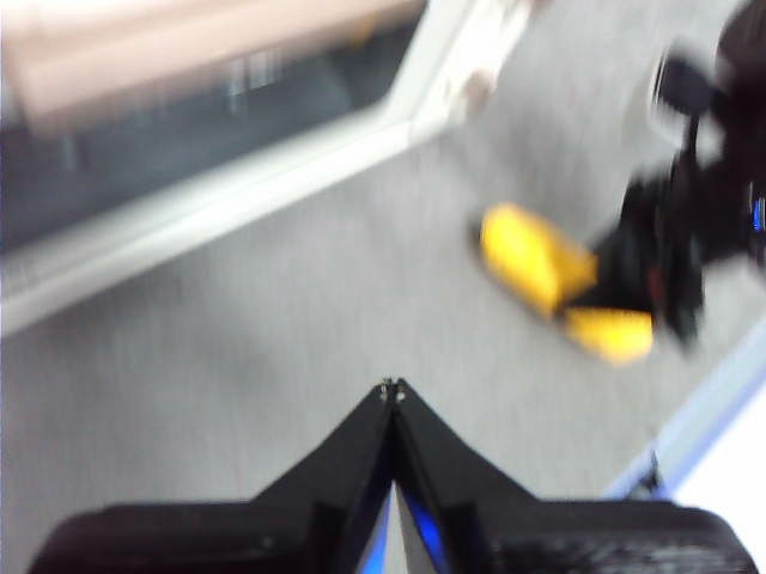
Q1. Required end-effector translation to the oven at (180, 205)? Measure in cm. A rough figure will do. Positive means left and down and forward.
A1. [11, -1, 17]

Q2. By how much, and which way, is the corn at (527, 257) off to the side of the gripper? Measure in cm. A rough figure will do. Positive means left.
A2. -9

Q3. How far does the hand have to reach forward to get level with the corn at (527, 257)? Measure in cm. A rough figure will do.
A3. 25

